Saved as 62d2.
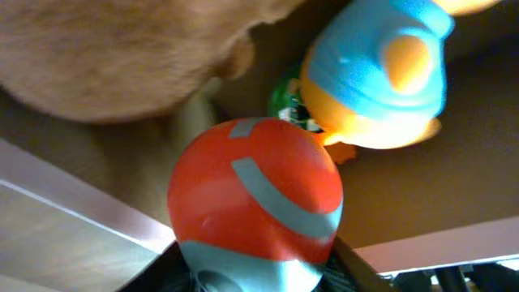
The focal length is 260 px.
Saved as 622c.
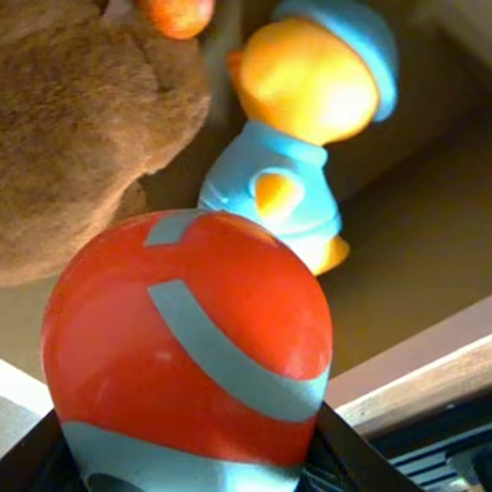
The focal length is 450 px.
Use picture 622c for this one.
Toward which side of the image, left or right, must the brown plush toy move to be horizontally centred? right
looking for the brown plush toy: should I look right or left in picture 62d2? left
